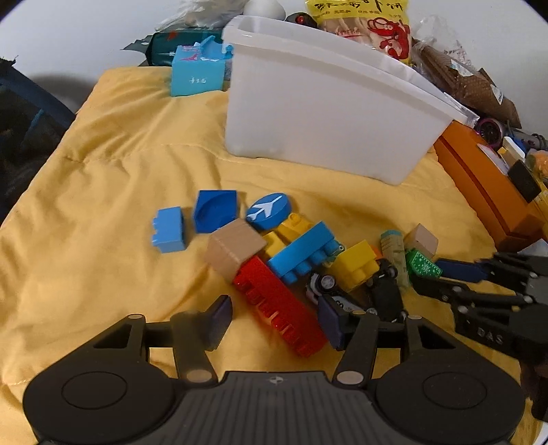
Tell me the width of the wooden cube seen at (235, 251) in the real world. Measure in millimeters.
Somewhere near 40 millimeters.
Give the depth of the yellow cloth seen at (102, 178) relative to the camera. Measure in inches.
Roughly 7.7 inches.
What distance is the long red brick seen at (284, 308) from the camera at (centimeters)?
It's roughly 15.6 centimeters from the lens.
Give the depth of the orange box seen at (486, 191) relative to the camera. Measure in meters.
Looks like 0.309 meters.
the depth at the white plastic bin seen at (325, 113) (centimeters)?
Depth: 22.2 centimeters.
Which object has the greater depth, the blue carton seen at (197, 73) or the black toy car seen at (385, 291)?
The blue carton is more distant.
